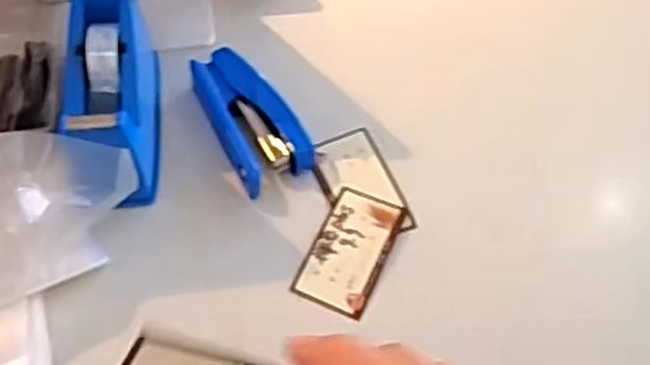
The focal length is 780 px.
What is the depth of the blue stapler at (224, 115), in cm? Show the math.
Edges: (191, 60), (259, 195)
True size ≈ 10.9 cm
Size in pixels = sqrt((259 - 191)^2 + (195 - 60)^2) = 151 px
Distance = focal length * true size / size in pixels = 780 * 10.9 / 151 = 56.3 cm
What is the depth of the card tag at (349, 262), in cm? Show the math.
Edges: (375, 197), (323, 307)
True size ≈ 8.2 cm
Size in pixels = sqrt((375 - 323)^2 + (307 - 197)^2) = 122 px
Distance = focal length * true size / size in pixels = 780 * 8.2 / 122 = 52.4 cm
